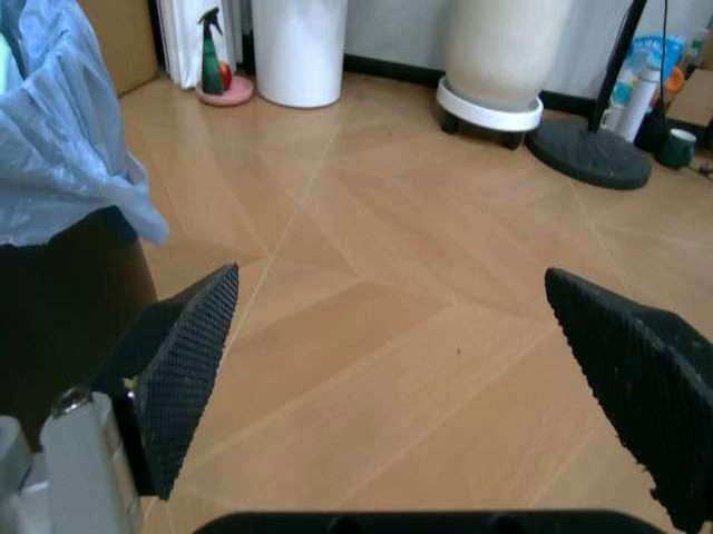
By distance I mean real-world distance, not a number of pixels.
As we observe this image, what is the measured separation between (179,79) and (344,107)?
25.17 inches

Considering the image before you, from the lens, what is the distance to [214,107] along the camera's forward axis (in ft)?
4.30

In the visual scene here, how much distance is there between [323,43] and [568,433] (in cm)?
117.9

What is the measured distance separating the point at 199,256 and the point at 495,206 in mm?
791

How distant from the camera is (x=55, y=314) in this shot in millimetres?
209

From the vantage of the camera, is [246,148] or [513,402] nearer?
[513,402]

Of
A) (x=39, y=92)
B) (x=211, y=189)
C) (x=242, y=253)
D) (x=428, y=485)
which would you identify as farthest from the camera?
(x=211, y=189)

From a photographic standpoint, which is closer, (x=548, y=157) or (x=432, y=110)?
(x=548, y=157)

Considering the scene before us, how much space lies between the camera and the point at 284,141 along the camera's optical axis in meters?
1.18

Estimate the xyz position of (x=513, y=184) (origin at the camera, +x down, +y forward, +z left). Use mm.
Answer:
(-200, 1137, -504)

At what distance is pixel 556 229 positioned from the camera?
38.87 inches

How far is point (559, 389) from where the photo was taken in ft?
2.08

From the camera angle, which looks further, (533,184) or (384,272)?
(533,184)

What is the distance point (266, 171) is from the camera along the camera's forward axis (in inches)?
40.80

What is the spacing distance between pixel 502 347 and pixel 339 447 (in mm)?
355

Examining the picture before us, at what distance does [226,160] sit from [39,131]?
2.912 feet

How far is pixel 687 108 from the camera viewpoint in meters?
1.34

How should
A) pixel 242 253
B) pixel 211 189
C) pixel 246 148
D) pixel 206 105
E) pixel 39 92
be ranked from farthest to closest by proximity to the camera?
pixel 206 105 > pixel 246 148 > pixel 211 189 > pixel 242 253 > pixel 39 92

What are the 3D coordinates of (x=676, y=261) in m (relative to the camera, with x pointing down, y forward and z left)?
(-0.012, 0.941, -0.852)

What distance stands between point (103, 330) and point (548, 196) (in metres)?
1.18

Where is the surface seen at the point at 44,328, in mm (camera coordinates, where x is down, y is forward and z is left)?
(27, 207, 181)

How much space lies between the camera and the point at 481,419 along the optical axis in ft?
1.91

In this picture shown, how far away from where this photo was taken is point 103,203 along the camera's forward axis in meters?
0.23
